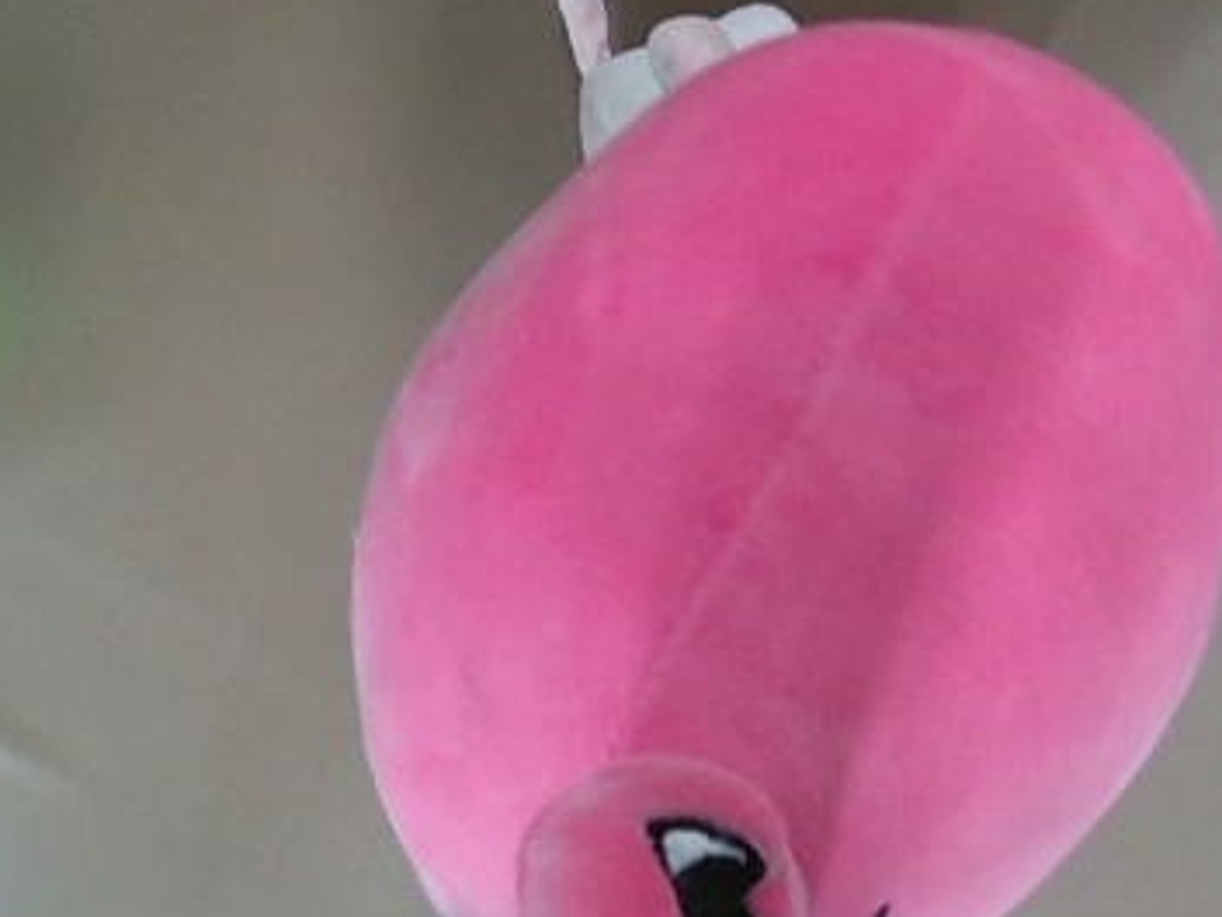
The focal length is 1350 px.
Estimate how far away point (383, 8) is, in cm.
51.3
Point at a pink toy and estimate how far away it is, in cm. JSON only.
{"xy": [796, 522], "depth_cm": 17.8}
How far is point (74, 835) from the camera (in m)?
0.971
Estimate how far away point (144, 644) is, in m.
0.807
